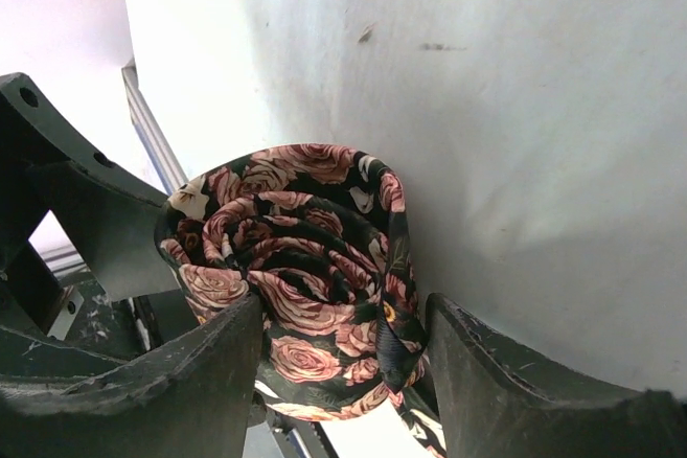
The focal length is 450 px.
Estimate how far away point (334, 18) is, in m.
0.155
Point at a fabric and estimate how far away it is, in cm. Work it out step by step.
Location: (282, 227)
Edge pixels: (267, 149), (315, 420)
Size in pixels = sqrt((315 - 267)**2 + (420 - 149)**2) = 275 px
True size ~ 9.9 cm
Distance = focal length * true size / size in pixels = 450 * 9.9 / 275 = 16.2 cm
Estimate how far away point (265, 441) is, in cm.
48.4
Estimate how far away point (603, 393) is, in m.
0.065
